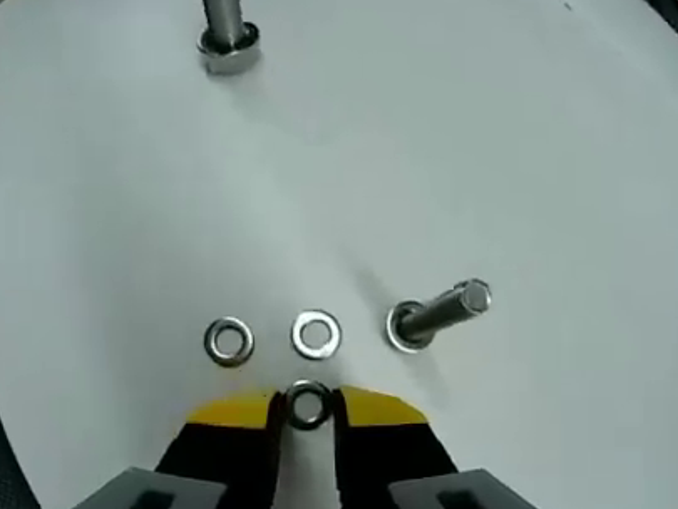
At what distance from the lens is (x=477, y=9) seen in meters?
0.229

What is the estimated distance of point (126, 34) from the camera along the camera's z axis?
184mm

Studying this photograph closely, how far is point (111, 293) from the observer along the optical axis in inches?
5.04

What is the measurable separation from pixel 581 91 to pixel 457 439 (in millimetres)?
260

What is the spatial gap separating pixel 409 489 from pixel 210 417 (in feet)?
0.177

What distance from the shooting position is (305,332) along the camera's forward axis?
13.3cm

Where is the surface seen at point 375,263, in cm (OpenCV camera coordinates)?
(1.5, 0.4, 14.5)

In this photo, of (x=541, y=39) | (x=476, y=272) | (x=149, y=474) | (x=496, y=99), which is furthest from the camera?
(x=541, y=39)

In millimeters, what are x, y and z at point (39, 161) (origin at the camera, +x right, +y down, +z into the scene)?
(-171, -52, 145)

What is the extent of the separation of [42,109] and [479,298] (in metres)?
0.261

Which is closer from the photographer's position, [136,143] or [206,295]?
[206,295]

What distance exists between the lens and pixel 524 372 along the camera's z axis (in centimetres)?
13.6

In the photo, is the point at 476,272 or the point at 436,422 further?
the point at 476,272

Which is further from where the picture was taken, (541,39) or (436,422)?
(541,39)

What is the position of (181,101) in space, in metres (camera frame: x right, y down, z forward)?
(-0.083, -0.083, 0.165)

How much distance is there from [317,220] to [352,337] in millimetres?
51

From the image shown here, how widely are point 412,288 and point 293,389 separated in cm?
6.1

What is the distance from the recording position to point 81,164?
147 mm

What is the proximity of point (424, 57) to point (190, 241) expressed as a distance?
0.575 ft

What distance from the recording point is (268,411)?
0.089 meters

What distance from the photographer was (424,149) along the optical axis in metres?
0.168

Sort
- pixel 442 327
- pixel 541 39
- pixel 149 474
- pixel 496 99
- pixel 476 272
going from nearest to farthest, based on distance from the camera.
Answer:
pixel 149 474 → pixel 442 327 → pixel 476 272 → pixel 496 99 → pixel 541 39

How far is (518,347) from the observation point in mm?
139
